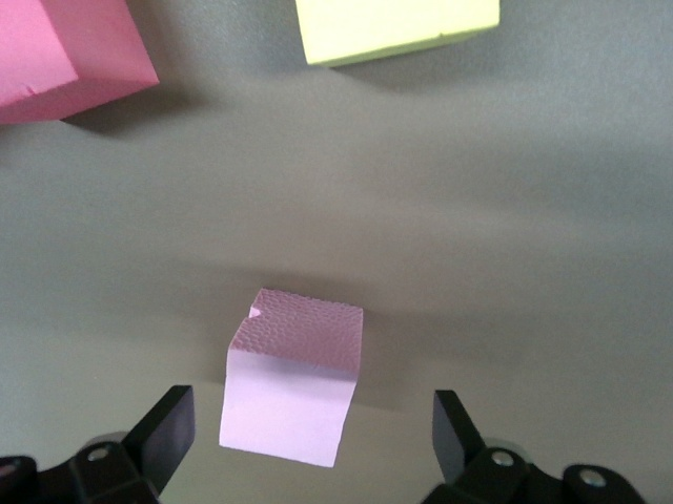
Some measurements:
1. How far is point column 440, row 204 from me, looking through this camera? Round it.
21 centimetres.
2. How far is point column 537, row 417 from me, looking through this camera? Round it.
25 centimetres.
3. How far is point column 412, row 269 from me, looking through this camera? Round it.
22 centimetres.
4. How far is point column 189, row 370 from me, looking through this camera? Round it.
26 centimetres.
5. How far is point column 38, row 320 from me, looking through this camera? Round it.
26 centimetres.
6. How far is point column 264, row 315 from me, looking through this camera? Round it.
21 centimetres.
